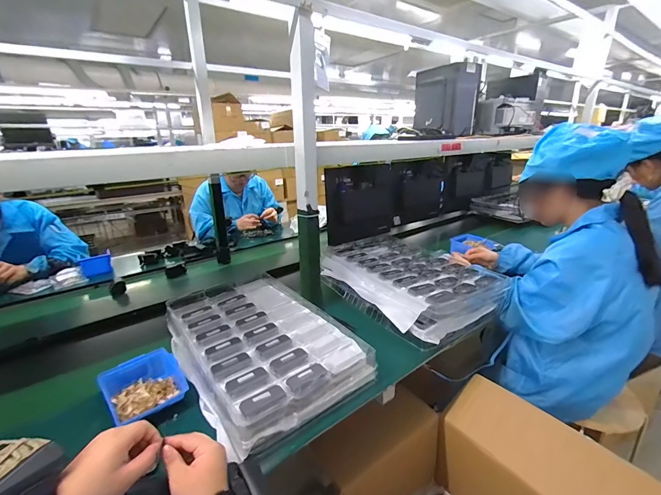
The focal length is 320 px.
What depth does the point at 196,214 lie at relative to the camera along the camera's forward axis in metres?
1.70

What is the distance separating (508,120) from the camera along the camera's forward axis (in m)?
1.66

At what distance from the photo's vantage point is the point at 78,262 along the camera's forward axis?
131.0 centimetres

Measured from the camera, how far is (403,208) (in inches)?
61.49

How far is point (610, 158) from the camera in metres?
0.78

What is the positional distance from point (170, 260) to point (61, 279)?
1.236 ft

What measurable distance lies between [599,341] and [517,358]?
21.7cm

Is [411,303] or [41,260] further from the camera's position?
[41,260]

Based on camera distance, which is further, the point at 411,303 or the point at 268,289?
the point at 268,289

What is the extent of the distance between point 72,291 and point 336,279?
100.6 cm

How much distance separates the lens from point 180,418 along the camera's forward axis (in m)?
0.60

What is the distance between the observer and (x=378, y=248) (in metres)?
1.15

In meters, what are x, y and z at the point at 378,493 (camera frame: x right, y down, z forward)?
(0.109, 0.557, 0.724)

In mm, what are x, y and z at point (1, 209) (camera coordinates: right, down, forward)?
(-1288, -148, 1257)

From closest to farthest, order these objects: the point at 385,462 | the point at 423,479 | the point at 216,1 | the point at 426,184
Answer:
the point at 385,462 < the point at 423,479 < the point at 216,1 < the point at 426,184

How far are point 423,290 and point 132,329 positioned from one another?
2.729ft

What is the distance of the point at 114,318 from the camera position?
97.6 cm

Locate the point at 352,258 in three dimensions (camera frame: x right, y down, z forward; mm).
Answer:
(73, 35, 1060)

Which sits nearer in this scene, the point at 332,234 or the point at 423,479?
the point at 423,479

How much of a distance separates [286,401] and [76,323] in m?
0.84

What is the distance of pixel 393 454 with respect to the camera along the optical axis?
72.8 centimetres

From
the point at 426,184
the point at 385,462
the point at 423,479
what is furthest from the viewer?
the point at 426,184

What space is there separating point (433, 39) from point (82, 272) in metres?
2.15
